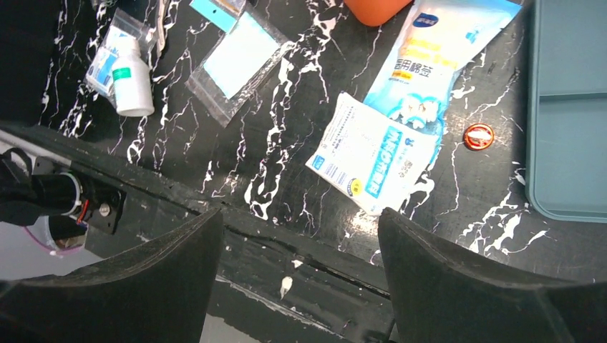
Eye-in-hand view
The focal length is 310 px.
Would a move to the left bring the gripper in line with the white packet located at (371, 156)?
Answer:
no
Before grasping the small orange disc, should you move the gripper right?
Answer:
yes
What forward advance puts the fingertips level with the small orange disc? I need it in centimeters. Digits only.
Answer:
13.9
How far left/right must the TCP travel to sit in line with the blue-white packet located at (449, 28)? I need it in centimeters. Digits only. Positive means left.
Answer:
-14.3
